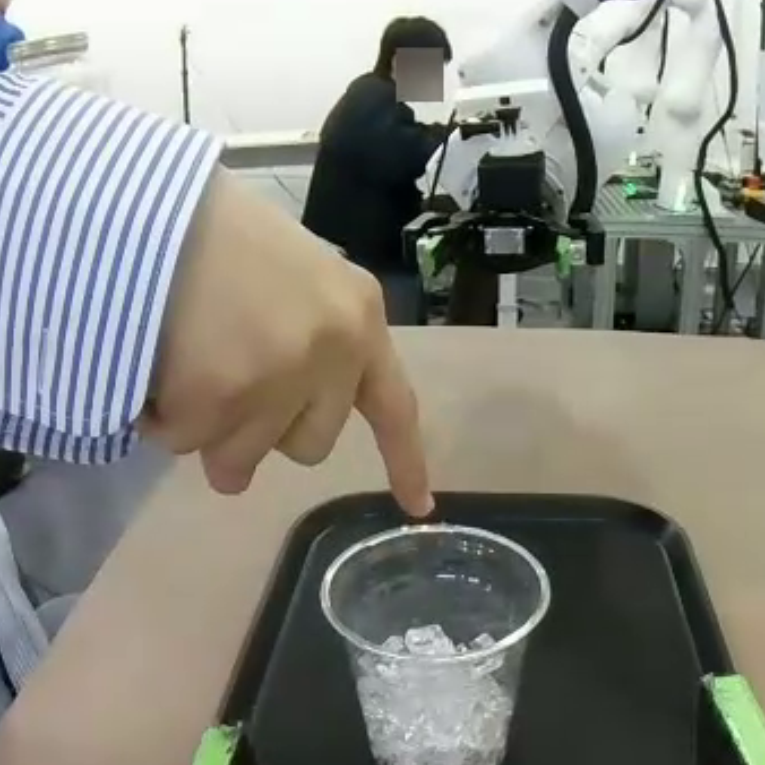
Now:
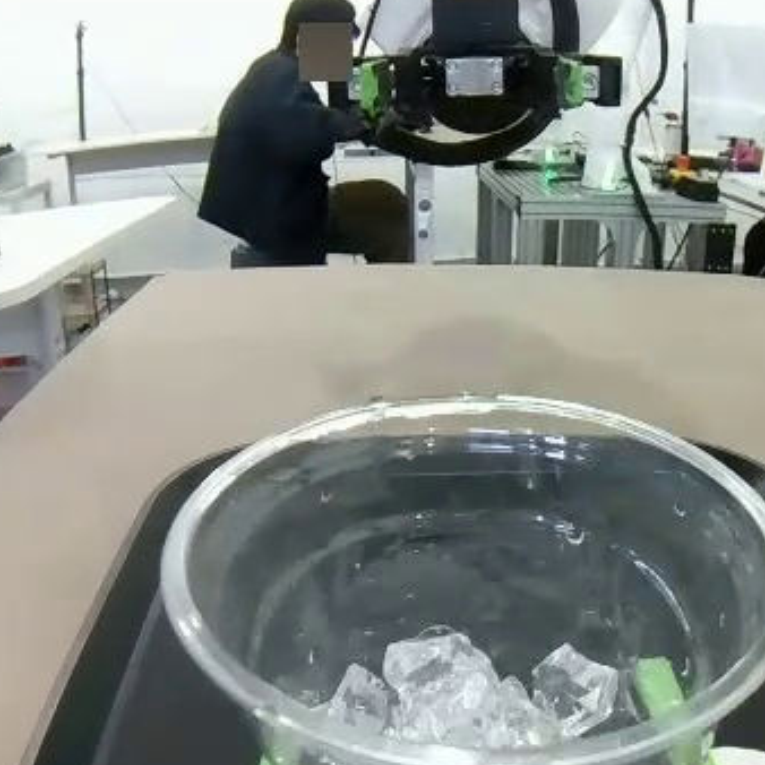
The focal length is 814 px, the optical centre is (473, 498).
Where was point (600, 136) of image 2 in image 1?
[675, 158]
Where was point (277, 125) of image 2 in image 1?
[373, 150]
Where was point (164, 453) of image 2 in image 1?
[293, 494]
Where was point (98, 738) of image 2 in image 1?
[267, 662]
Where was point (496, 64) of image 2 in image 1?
[519, 233]
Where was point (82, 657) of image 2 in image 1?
[259, 620]
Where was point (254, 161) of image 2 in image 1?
[352, 183]
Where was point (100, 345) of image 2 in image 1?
hidden
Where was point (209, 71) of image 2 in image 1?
[308, 75]
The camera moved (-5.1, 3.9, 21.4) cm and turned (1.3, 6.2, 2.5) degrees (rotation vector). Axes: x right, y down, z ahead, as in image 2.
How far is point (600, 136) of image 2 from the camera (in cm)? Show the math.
Same point in image 1: (675, 158)
Lens distortion: too large to triangulate
Depth by eye ≈ 255.4 cm
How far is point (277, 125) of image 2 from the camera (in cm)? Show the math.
Same point in image 1: (373, 150)
Lens distortion: too large to triangulate
Depth by eye ≈ 204.3 cm
